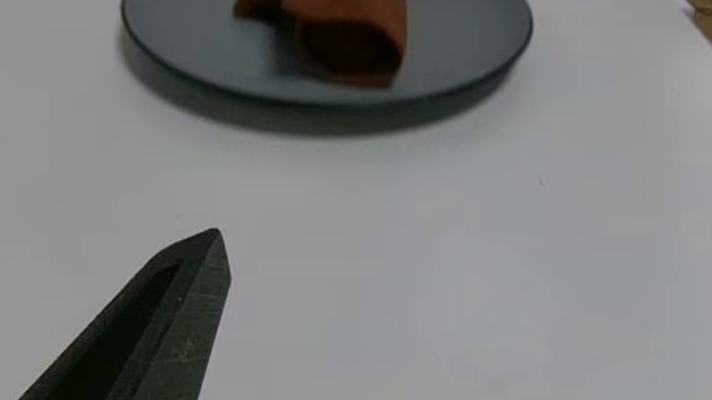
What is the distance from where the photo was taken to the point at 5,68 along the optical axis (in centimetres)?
45.3

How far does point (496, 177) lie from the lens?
1.285 feet

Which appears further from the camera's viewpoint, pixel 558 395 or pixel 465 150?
pixel 465 150

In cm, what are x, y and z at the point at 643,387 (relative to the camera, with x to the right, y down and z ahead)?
(10.2, 6.6, 28.6)

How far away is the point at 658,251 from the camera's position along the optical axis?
0.350 metres

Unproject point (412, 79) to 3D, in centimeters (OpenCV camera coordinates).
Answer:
(3.1, -6.1, 44.8)

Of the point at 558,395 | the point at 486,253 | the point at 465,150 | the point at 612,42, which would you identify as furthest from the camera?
the point at 612,42

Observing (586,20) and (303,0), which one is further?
(586,20)

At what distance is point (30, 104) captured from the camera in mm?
425

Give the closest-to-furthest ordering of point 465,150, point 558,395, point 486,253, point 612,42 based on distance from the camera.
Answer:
point 558,395 < point 486,253 < point 465,150 < point 612,42

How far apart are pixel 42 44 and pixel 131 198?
154mm

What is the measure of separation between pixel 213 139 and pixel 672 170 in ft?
0.720

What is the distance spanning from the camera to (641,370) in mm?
292

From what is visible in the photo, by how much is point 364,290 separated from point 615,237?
0.115 metres

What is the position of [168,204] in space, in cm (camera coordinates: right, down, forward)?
(-7.6, 0.3, 36.5)

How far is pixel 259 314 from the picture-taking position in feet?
1.025

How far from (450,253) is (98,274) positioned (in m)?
0.134

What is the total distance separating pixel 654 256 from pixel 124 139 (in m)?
0.241

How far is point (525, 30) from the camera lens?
18.92 inches

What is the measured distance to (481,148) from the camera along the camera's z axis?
0.411m

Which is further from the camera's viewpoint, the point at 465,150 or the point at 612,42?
the point at 612,42

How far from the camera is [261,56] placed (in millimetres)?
468

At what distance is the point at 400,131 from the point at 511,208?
8.1 cm
